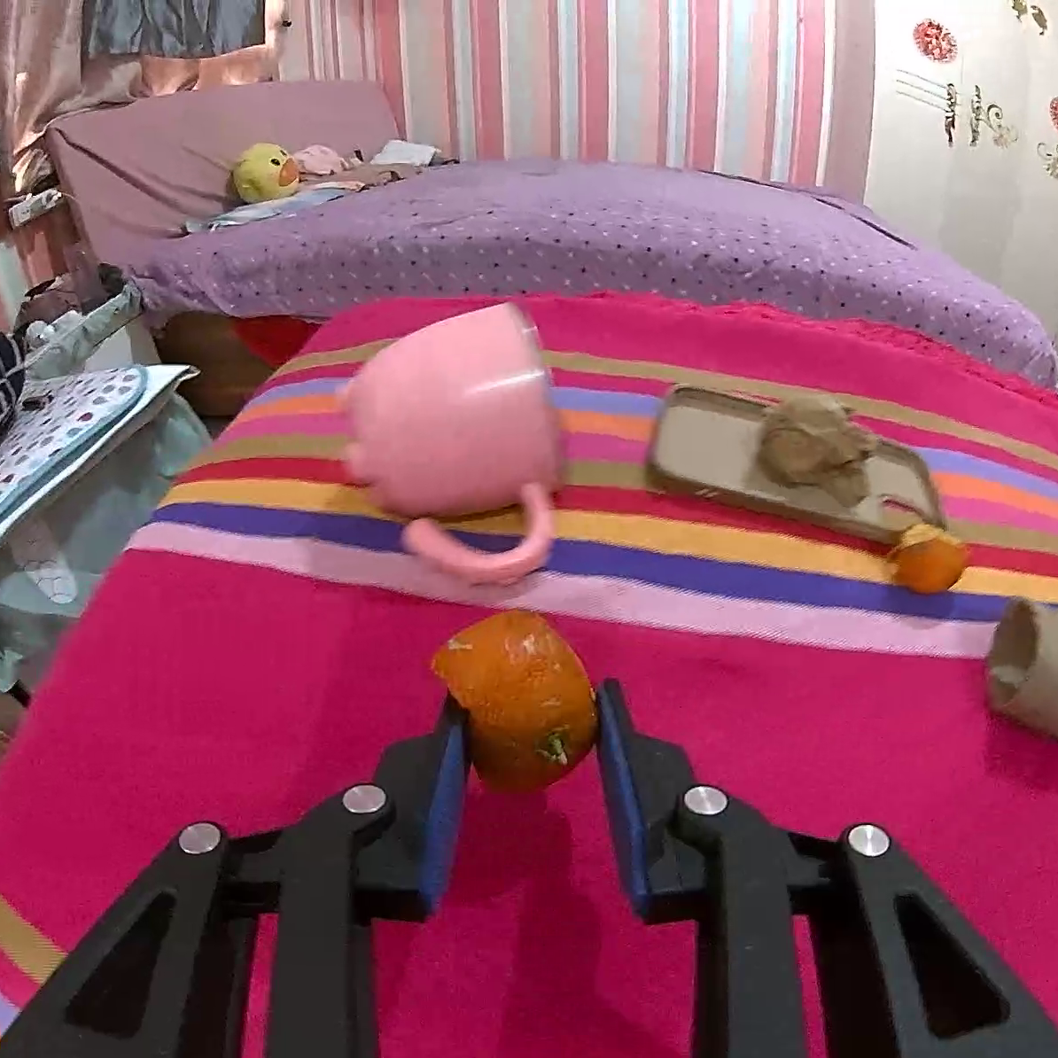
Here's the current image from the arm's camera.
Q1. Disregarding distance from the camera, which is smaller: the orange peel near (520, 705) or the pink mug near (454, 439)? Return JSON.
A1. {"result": "orange peel"}

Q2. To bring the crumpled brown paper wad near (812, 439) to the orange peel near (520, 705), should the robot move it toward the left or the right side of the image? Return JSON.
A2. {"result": "left"}

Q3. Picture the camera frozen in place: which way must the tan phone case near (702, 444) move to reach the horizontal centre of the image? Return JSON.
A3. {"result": "left"}

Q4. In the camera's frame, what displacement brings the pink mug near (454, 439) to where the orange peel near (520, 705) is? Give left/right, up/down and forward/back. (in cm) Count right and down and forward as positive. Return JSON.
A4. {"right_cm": 2.4, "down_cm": 6.8, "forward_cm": -7.8}

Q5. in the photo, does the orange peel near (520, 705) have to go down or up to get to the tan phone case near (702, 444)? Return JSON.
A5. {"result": "up"}

